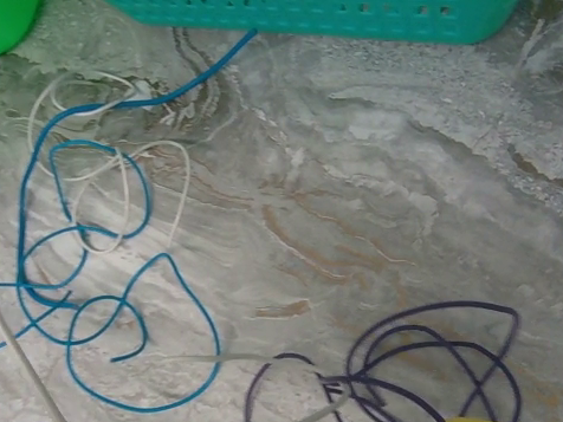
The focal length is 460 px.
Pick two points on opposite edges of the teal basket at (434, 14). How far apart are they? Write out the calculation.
Actual size ≈ 18.1 cm
Edges: (129, 14), (509, 14)
Size in pixels = 509 - 129 = 380 px
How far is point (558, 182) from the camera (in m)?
0.174
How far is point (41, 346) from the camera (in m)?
0.243
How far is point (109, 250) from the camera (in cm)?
24.0
